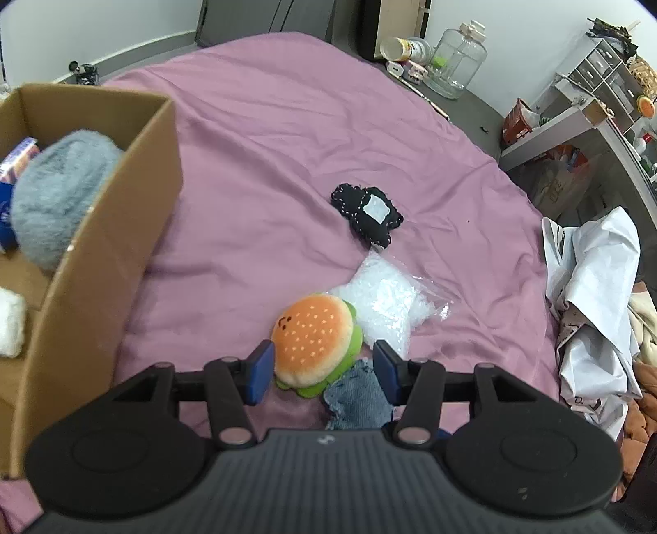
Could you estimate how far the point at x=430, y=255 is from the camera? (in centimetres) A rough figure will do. About 27 centimetres from the camera.
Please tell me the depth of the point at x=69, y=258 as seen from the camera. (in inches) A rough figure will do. 3 inches from the camera.
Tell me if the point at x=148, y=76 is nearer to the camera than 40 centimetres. yes
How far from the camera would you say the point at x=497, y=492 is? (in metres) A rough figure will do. About 0.04 metres.
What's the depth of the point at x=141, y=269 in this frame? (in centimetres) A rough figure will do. 16 centimetres, roughly.
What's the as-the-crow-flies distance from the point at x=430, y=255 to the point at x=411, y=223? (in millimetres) I get 38 millimetres.
